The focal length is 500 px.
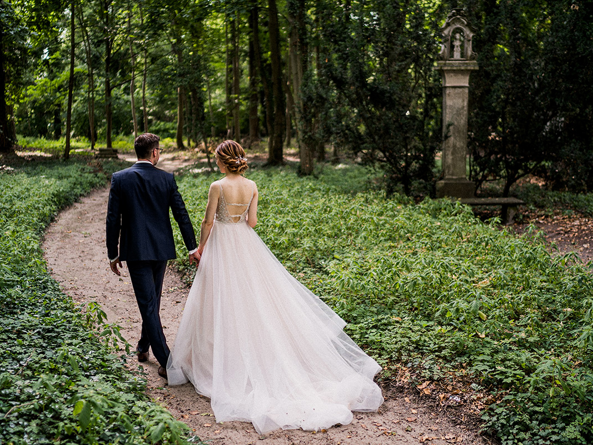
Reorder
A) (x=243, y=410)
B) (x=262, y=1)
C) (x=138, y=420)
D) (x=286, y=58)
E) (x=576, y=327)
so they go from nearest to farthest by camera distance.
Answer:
1. (x=138, y=420)
2. (x=243, y=410)
3. (x=576, y=327)
4. (x=262, y=1)
5. (x=286, y=58)

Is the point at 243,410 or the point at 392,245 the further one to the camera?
the point at 392,245

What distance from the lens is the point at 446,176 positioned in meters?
12.4

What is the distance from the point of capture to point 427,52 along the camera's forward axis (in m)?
12.7

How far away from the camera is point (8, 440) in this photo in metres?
2.68

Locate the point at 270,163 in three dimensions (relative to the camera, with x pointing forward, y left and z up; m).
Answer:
(20.10, 1.05, 2.39)

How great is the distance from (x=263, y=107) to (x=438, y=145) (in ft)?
68.2

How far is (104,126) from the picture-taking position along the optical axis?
38.4 m

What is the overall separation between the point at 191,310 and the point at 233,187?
118 centimetres

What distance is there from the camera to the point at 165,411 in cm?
311

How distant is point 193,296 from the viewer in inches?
179

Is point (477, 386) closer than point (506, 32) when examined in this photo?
Yes

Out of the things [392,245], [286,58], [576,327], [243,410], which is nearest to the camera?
[243,410]

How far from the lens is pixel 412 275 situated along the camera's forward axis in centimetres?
564

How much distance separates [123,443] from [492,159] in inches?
510

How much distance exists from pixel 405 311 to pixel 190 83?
15.0 metres

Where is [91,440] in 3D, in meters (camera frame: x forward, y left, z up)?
(2.74, 1.13, -1.20)

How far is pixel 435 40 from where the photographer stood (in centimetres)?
1274

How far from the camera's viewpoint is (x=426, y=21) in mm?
13052

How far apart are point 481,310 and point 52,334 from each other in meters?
4.16

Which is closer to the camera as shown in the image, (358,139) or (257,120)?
(358,139)

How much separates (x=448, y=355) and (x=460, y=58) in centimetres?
942

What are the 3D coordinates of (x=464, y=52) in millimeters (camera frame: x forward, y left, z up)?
(12073, -4064, 4098)
